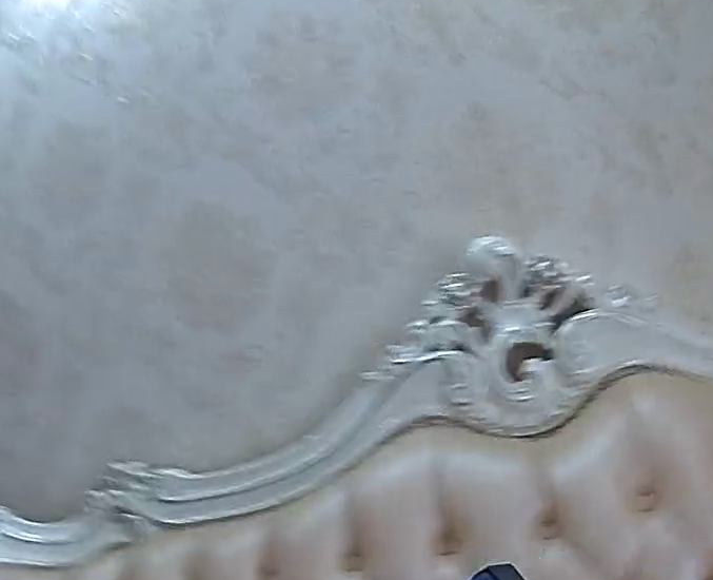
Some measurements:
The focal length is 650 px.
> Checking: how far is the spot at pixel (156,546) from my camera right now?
92.5cm or so.
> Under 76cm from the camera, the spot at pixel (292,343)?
no
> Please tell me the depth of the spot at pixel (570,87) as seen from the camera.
It's roughly 97.6cm from the lens.
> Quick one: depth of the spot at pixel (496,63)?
Roughly 100.6cm.
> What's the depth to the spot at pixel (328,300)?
Roughly 103.2cm.
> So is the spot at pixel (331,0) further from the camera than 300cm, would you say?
no
